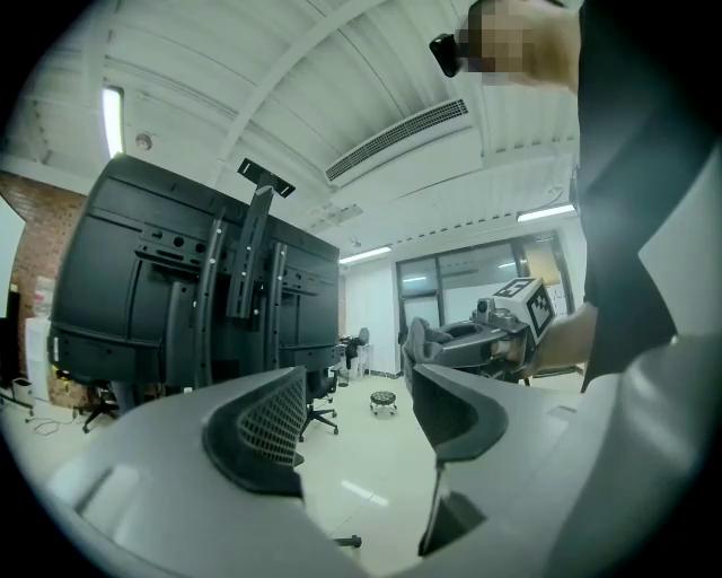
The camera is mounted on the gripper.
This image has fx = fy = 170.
Of pixel <519, 296> and pixel <388, 231>, the more remote from the camera is pixel <388, 231>.
Straight-line distance, pixel <388, 231> to pixel <421, 160>: 2.0 m.
Comparing pixel <387, 254> and pixel <284, 204>, the smaller distance from the camera belongs to pixel <284, 204>.
The z-distance from the camera to pixel <516, 243> is 2.7 m.
Pixel <405, 283> appears at a camera distance of 4.0 m.
Pixel <421, 160> has a depth from the camera of 1.3 m.
